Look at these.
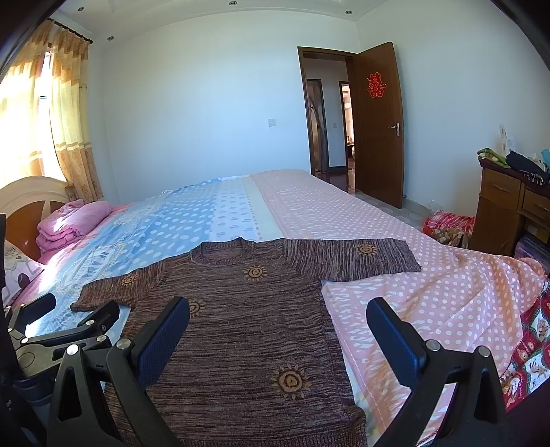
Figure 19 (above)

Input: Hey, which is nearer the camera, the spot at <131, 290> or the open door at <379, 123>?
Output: The spot at <131, 290>
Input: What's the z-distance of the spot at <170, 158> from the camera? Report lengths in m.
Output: 2.22 m
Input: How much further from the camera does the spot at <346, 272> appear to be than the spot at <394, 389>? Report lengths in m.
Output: 0.25 m
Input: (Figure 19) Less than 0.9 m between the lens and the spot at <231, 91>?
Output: No
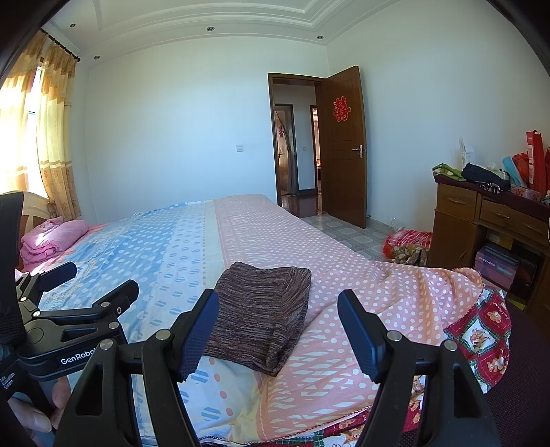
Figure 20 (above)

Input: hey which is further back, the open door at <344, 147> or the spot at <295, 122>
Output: The spot at <295, 122>
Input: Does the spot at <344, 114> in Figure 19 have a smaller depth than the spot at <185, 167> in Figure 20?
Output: No
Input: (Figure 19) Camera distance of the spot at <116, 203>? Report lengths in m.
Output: 2.07 m
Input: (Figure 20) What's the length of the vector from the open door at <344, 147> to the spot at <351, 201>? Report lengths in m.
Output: 0.71 m
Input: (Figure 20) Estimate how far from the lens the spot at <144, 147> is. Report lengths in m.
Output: 2.04 m
